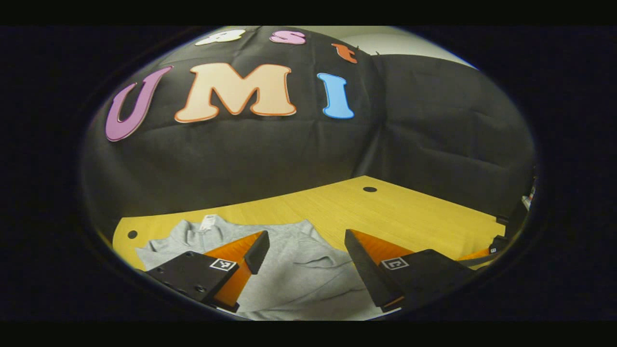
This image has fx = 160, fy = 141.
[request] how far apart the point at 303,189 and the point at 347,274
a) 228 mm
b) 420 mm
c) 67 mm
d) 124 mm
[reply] b
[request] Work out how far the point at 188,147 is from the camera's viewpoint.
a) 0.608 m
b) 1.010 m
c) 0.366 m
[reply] c
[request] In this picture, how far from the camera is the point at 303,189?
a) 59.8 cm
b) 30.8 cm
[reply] a
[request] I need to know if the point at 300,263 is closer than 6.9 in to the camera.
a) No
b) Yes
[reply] a
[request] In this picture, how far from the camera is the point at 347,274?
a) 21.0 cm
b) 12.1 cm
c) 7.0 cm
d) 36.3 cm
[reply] a
